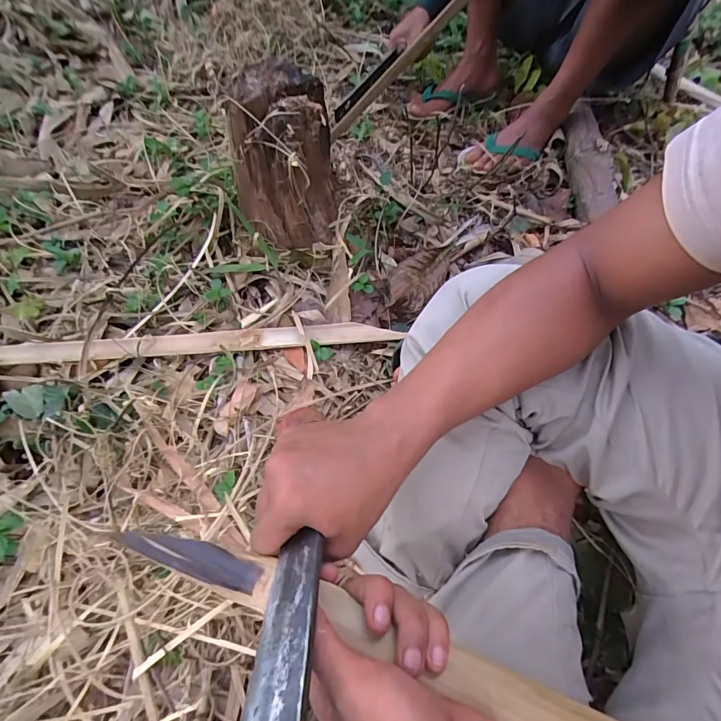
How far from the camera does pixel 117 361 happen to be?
22.96 inches

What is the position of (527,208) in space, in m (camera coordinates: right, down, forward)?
(0.307, -0.280, 0.744)

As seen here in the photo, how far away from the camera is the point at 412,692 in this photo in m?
0.192

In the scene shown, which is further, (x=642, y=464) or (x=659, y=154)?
(x=659, y=154)

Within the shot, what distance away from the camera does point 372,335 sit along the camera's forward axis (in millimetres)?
598

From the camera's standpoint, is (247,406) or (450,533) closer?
(450,533)

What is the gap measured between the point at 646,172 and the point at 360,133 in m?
0.596

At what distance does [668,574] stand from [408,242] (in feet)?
1.832

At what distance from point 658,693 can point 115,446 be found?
586 millimetres

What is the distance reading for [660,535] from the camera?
1.124 feet

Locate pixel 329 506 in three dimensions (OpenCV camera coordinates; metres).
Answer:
(-0.019, 0.091, 0.253)

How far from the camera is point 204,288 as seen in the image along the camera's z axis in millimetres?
640

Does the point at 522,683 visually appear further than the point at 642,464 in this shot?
No

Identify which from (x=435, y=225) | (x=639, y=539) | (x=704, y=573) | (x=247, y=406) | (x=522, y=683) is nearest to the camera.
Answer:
(x=522, y=683)

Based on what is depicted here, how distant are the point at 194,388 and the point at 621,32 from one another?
0.865m

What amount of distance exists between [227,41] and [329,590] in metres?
1.255

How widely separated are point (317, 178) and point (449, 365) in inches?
15.80

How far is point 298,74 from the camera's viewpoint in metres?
0.519

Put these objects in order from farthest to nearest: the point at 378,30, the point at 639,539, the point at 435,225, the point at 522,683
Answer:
the point at 378,30, the point at 435,225, the point at 639,539, the point at 522,683

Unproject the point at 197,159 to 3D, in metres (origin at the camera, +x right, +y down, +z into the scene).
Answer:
(-0.326, -0.402, 0.810)

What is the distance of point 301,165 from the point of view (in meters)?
0.545

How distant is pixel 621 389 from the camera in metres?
0.331

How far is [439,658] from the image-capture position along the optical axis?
0.223 meters
